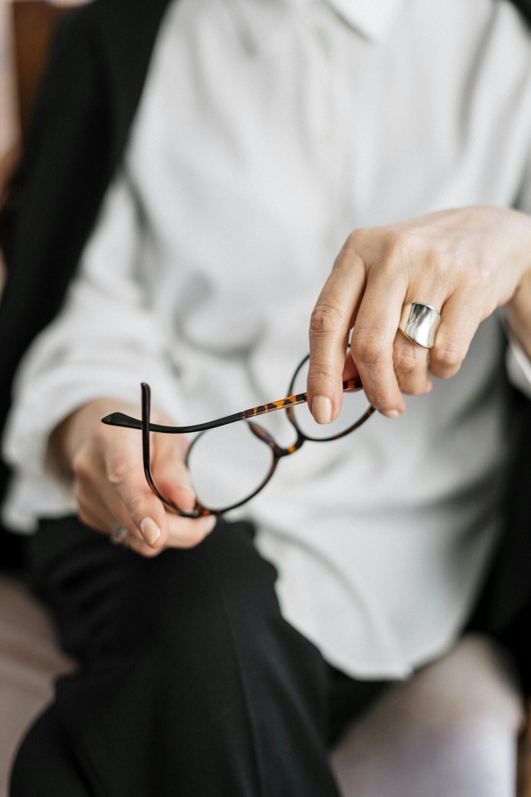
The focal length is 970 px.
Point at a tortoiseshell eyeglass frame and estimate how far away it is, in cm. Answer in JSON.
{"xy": [224, 421], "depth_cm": 48.4}
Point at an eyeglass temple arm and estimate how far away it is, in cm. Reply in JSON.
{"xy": [221, 420], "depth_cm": 48.5}
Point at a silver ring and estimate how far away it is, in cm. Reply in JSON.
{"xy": [419, 324], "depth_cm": 49.5}
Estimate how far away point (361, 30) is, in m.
0.70
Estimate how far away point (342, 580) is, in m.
0.69
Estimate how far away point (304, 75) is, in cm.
72.7
